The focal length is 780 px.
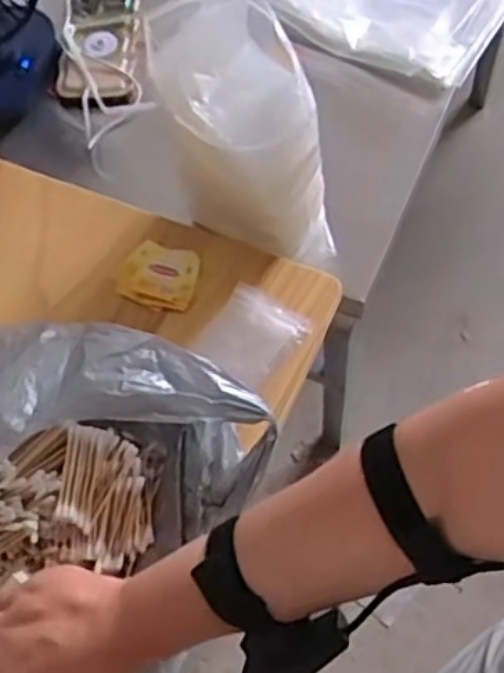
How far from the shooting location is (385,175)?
2.813 feet

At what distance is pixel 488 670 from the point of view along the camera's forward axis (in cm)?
49.5

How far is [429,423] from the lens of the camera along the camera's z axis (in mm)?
384

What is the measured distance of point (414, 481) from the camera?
15.18 inches

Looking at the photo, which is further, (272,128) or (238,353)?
(238,353)

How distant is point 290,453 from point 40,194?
1.834 ft

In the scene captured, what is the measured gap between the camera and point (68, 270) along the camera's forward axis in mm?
777

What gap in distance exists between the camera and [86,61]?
93.3cm

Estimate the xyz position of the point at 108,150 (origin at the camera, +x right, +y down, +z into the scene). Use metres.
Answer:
(-0.159, -0.205, 0.942)

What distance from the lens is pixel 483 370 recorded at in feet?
4.282

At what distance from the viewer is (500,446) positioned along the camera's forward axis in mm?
368

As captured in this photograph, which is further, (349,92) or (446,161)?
(446,161)

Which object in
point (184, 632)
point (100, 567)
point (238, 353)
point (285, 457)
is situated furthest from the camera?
point (285, 457)

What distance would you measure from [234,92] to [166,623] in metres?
0.380

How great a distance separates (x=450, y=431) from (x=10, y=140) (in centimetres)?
70.5

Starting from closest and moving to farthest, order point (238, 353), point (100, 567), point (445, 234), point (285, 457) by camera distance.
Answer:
point (100, 567) < point (238, 353) < point (285, 457) < point (445, 234)

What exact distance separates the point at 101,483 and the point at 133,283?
0.224 meters

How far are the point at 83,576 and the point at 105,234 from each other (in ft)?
1.208

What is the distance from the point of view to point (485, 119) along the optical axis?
151.0cm

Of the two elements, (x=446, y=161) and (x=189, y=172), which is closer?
(x=189, y=172)

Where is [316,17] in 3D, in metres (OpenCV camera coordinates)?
(0.076, -0.356, 0.944)

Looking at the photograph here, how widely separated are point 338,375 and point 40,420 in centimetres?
54.1

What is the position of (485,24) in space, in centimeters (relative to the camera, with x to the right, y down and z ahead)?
(26.8, -35.1, 92.8)
